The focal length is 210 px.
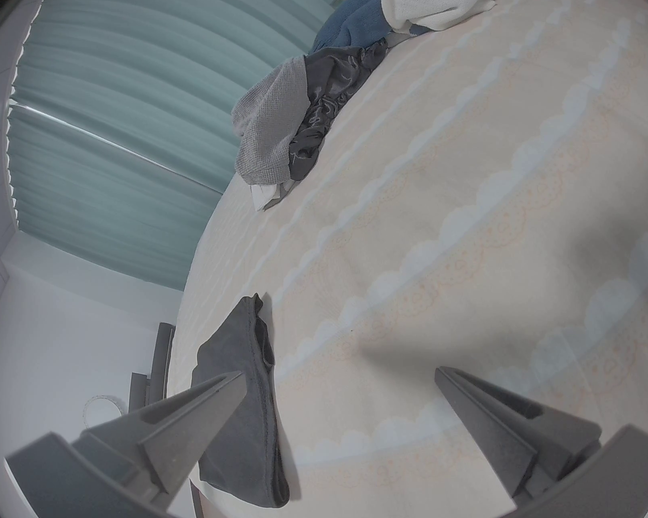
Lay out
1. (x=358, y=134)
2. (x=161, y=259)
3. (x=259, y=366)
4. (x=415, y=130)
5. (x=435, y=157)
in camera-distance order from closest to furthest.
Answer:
1. (x=435, y=157)
2. (x=415, y=130)
3. (x=259, y=366)
4. (x=358, y=134)
5. (x=161, y=259)

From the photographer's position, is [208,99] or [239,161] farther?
[208,99]

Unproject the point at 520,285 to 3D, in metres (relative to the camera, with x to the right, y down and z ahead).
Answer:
(0.083, 0.010, 0.066)

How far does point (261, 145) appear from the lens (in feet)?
0.833

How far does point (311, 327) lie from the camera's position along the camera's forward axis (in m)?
0.160

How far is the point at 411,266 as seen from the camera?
0.369 ft

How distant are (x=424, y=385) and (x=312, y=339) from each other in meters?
0.091

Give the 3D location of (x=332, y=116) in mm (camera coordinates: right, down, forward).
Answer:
(10, -218, 283)

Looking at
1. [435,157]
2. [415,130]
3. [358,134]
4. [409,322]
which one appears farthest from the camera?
[358,134]

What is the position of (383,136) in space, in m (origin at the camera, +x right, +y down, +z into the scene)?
(0.054, -0.115, 0.174)

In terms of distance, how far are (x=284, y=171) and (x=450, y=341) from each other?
0.264 m

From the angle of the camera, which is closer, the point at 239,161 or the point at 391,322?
the point at 391,322

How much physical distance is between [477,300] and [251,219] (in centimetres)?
40.5

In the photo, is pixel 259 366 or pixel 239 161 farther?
pixel 239 161

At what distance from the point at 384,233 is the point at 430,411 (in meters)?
0.107

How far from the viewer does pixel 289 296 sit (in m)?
0.202

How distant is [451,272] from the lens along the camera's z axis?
3.69 inches

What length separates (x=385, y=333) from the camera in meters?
0.110

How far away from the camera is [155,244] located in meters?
1.811

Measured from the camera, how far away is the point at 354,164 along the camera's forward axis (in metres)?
0.194

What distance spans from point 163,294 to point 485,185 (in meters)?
3.019

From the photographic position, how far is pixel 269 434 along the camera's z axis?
0.464ft

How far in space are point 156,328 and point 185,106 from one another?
7.789 feet
